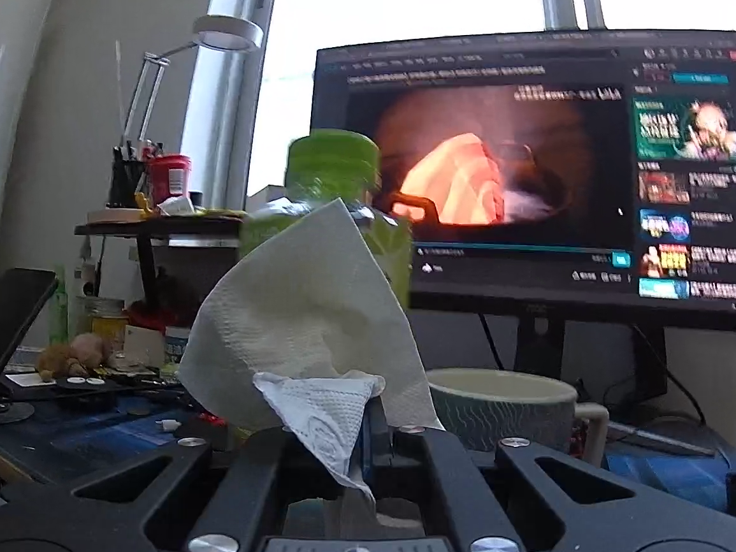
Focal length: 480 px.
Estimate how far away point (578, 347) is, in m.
0.571
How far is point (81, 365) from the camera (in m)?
0.529
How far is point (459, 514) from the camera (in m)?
0.064
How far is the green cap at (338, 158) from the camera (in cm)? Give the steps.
Actual span ≈ 3.5 cm
Opposite edges: (288, 157), (378, 159)
Span in pixels = √((378 − 288)² + (159 − 157)²) = 90 px
Depth = focal length × actual span / span in pixels = 480 × 3.5 / 90 = 18.7 cm
